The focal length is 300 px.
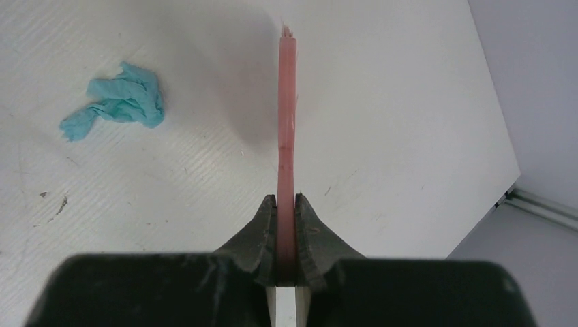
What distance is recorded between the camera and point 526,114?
427mm

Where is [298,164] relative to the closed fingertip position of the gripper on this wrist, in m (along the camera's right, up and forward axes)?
(0.012, 0.020, 0.184)

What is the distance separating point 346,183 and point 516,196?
1.287ft

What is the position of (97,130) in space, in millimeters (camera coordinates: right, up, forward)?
(-161, 30, 245)

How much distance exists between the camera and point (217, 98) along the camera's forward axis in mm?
276

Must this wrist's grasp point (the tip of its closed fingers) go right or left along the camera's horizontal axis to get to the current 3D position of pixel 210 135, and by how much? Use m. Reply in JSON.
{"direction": "left", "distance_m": 0.075}

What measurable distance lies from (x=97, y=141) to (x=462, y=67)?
17.04 inches

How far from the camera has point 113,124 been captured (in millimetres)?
248

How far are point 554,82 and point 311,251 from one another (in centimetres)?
45.4

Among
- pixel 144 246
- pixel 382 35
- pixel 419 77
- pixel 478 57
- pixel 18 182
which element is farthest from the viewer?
pixel 478 57

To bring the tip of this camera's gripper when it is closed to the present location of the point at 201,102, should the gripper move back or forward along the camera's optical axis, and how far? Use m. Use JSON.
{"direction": "forward", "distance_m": 0.122}

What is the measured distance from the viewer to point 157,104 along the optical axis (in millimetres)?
254

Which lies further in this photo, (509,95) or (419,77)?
(509,95)

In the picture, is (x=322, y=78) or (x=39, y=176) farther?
(x=322, y=78)

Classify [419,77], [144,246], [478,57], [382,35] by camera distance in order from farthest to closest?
[478,57] → [419,77] → [382,35] → [144,246]

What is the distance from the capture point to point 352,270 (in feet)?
0.109

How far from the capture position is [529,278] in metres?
0.477

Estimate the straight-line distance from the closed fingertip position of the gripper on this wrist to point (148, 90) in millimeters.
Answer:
172

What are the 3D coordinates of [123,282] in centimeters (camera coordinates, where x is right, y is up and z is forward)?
(-1.8, -1.3, 3.2)

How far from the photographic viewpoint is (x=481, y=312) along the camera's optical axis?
1.20 inches

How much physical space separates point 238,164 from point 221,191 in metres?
0.033

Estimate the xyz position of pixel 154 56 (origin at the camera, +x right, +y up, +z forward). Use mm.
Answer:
(-113, 92, 245)

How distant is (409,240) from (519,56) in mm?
290

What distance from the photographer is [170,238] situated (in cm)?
29.9

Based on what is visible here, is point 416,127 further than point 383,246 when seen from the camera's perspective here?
No

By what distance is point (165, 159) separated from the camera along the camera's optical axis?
274 millimetres

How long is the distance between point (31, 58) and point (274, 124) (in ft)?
0.656
